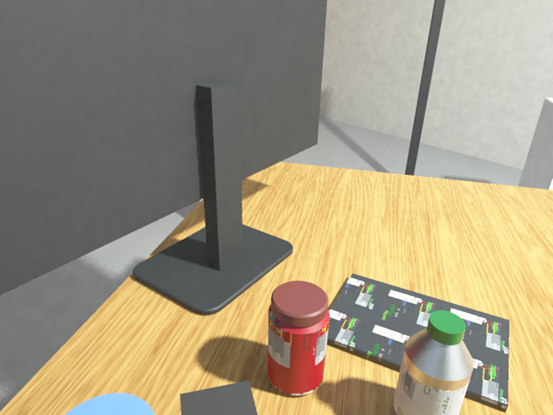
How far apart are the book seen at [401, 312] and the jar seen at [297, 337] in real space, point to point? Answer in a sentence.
distance from the book seen at [401, 312] to the jar seen at [297, 337] is roughly 20.9 centimetres
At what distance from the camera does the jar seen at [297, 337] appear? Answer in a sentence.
The scene depth at the jar seen at [297, 337] is 39.7 centimetres.
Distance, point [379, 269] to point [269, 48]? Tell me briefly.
The straight-line distance between point [379, 269] and point [269, 48] is 38.0 centimetres.
